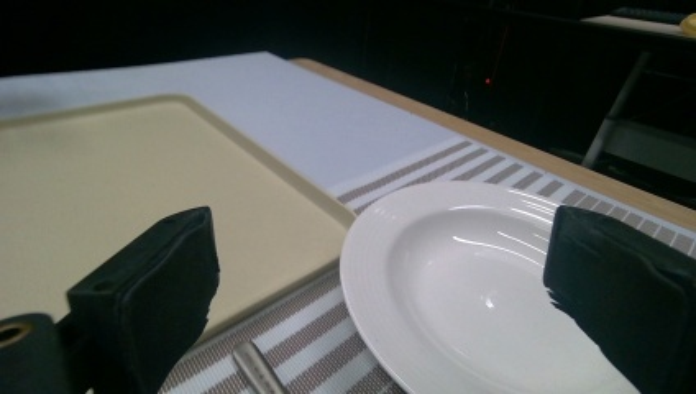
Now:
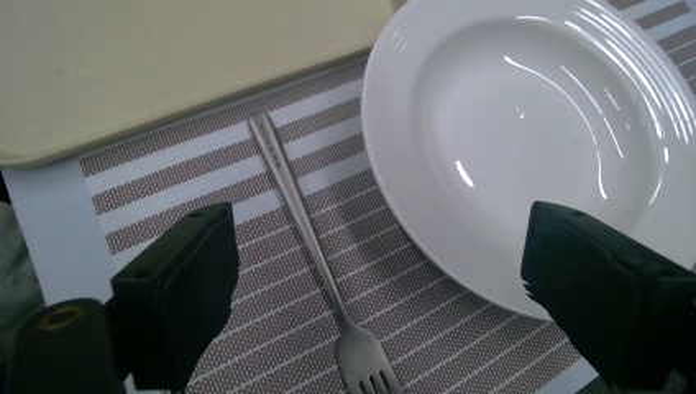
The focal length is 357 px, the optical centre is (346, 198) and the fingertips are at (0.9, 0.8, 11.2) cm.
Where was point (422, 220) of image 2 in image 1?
out of view
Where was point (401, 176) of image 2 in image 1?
[406, 357]
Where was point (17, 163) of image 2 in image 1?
out of view
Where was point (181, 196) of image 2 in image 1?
out of view
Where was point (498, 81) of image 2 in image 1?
[455, 258]
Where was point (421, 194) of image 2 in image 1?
[434, 371]
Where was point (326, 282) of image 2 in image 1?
out of view
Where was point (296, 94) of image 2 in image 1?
[277, 316]
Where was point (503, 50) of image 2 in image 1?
[449, 233]
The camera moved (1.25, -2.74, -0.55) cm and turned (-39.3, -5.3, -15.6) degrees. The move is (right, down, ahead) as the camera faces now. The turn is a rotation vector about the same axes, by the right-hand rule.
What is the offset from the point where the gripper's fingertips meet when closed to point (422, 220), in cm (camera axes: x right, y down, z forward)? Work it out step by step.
Match in image 1: out of view, so can't triangulate
Depth by eye ≈ 17.8 cm
Right of the camera = (x - centre x) × depth / focal length = (422 - 346) × 17.8 / 357 = 3.8 cm
Down from the camera = (y - centre y) × depth / focal length = (220 - 198) × 17.8 / 357 = 1.1 cm
From the fingertips = (right, down, depth) - fingertips = (3.8, 1.1, 17.8) - (0.9, 0.8, 11.2) = (2.9, 0.3, 6.6) cm
Would the fingertips close on that exact spot? no
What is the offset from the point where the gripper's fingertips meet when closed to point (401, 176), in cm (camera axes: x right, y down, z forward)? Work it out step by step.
Match in image 1: (406, 357)
Lens distortion: small
With the camera's turn undone = (406, 357) rotated by (39.3, 5.3, 15.6) degrees = (426, 118)
Parallax in y = 118 - 176 = -58 px
Pixels from centre = 118 - 198 = -80 px
Depth = (focal length × move down - pixels from centre × move ahead) / parallax = (357 × (-2.74) - (-80) × (-0.55)) / (-58) = (-978.18 - 44) / (-58) = -1022.18 / (-58) = 17.6 cm
Right of the camera = (x - centre x) × depth / focal length = (401 - 346) × 17.6 / 357 = 2.7 cm
Down from the camera = (y - centre y) × depth / focal length = (176 - 198) × 17.6 / 357 = -1.1 cm
From the fingertips = (right, down, depth) - fingertips = (2.7, -1.1, 17.6) - (0.9, 0.8, 11.2) = (1.8, -1.9, 6.4) cm
Would the fingertips close on that exact spot? no
